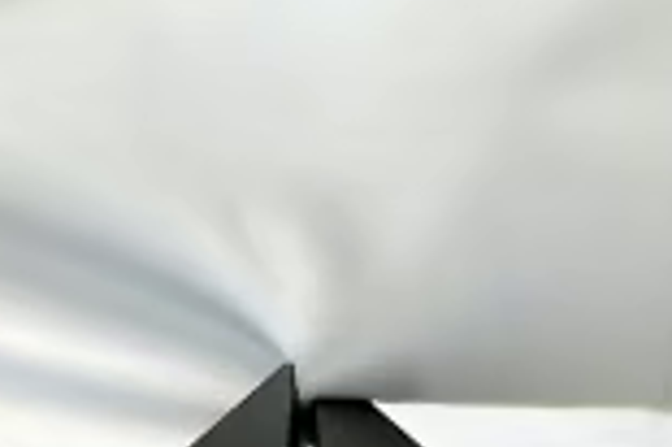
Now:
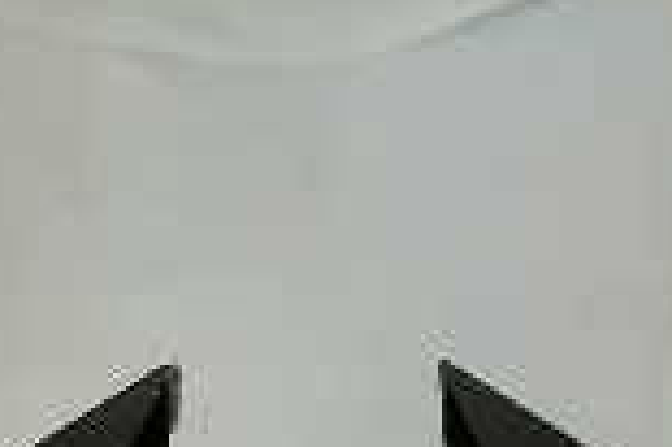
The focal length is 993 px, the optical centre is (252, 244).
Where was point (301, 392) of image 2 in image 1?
out of view
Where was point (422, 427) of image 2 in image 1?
out of view
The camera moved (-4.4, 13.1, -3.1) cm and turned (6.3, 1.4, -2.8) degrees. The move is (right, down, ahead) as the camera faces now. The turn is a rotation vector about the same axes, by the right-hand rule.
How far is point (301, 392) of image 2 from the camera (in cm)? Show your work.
Match in image 1: out of view, so can't triangulate
Depth by eye ≈ 34.2 cm
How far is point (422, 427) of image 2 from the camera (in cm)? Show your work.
Match in image 1: out of view, so can't triangulate
Depth by eye ≈ 33.1 cm
